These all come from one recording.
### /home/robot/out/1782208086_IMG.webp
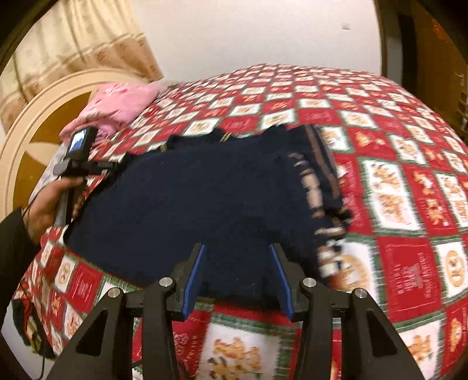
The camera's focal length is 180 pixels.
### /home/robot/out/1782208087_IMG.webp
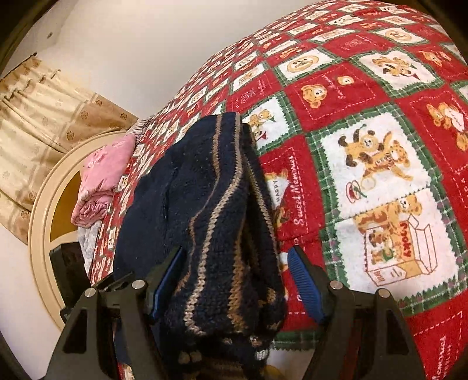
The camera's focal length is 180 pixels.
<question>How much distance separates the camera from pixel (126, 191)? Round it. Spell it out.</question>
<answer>Sixty-six centimetres</answer>
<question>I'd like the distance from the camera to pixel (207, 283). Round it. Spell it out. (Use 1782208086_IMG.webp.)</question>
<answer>Eighteen centimetres</answer>
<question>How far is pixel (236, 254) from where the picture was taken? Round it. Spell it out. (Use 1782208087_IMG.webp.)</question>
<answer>Ten centimetres</answer>
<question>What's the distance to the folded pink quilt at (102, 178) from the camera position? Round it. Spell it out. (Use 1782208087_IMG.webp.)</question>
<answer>Eighty-nine centimetres</answer>
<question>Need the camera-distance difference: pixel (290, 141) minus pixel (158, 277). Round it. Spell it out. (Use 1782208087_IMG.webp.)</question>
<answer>Nine centimetres</answer>
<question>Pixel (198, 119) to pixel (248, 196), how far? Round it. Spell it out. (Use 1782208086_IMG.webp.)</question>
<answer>Forty-three centimetres</answer>
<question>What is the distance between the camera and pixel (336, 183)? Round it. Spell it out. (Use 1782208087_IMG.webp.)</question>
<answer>Twelve centimetres</answer>
